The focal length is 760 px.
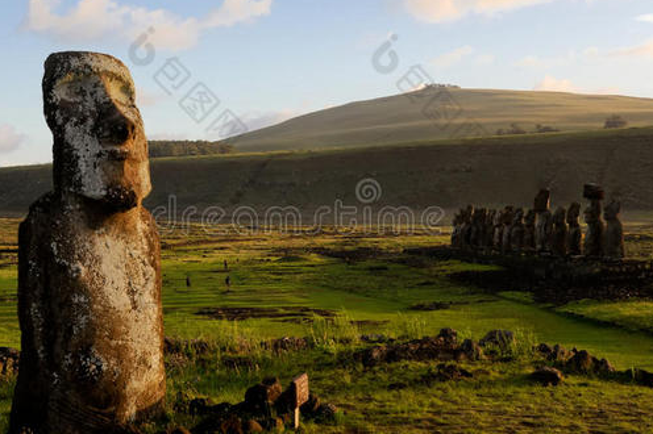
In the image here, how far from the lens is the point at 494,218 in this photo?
33.6m

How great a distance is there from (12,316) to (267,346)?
348 inches

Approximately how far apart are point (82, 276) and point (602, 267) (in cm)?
1895

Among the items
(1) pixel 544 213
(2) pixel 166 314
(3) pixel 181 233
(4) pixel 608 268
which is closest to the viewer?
(2) pixel 166 314

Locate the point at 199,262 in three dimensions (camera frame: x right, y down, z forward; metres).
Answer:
(-5.74, 2.05, 34.07)

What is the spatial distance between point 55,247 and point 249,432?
8.61 feet

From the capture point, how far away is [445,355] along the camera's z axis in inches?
461

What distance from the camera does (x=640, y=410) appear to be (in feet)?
28.9

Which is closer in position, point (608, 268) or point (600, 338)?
point (600, 338)

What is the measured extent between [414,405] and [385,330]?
263 inches

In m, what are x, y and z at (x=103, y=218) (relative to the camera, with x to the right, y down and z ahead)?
(-2.22, 0.02, 7.47)

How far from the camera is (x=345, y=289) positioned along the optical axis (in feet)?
79.0

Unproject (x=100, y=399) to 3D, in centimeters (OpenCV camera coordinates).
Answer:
(-219, 177, 731)

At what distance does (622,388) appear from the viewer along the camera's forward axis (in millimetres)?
10099

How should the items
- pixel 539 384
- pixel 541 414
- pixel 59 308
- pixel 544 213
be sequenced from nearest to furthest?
1. pixel 59 308
2. pixel 541 414
3. pixel 539 384
4. pixel 544 213

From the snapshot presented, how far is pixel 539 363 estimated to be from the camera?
37.5 feet

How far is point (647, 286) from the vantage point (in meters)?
21.5

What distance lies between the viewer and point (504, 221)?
32039mm

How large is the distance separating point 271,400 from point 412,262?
2475 centimetres

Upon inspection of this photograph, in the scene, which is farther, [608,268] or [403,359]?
[608,268]

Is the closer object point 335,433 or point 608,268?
point 335,433

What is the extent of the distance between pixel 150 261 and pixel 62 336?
1.16m

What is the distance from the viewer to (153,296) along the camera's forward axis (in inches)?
307
